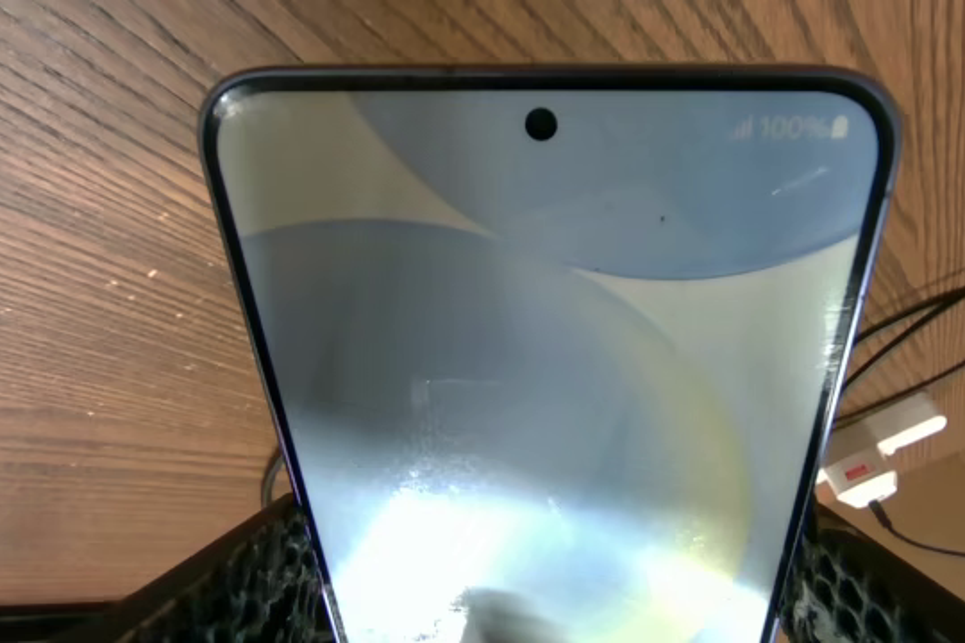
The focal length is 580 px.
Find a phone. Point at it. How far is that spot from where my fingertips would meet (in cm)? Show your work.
Where the fingertips would meet: pixel (556, 528), depth ≈ 9.5 cm
Phone: pixel (551, 249), depth ≈ 6.8 cm
Ahead = object depth - fingertip depth = 6.8 - 9.5 = -2.7 cm
Right of the fingertips ≈ 0.0 cm
Down from the fingertips ≈ -4.2 cm
Total distance = sqrt(ahead^2 + right^2 + down^2) = sqrt((-2.7)^2 + 0.0^2 + (-4.2)^2) = 5.0 cm
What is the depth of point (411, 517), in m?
0.087
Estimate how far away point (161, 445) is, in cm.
23.1
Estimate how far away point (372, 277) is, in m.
0.071
